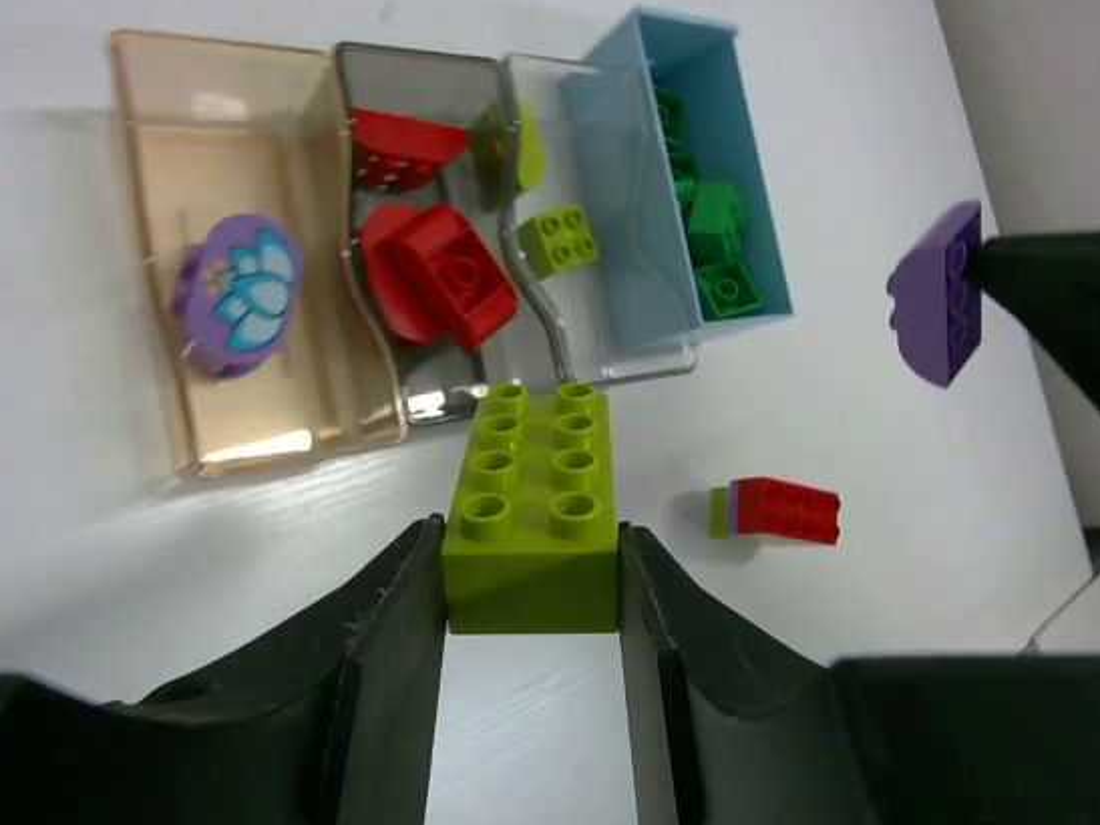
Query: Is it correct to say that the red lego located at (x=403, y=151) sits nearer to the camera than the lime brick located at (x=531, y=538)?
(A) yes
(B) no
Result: B
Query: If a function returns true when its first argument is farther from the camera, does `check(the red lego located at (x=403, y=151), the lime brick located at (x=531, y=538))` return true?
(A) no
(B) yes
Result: B
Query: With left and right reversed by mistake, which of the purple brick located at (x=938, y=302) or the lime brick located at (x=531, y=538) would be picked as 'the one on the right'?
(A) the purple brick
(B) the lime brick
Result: B
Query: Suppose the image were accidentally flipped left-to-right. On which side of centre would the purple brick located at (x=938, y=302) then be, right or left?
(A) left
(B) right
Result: A
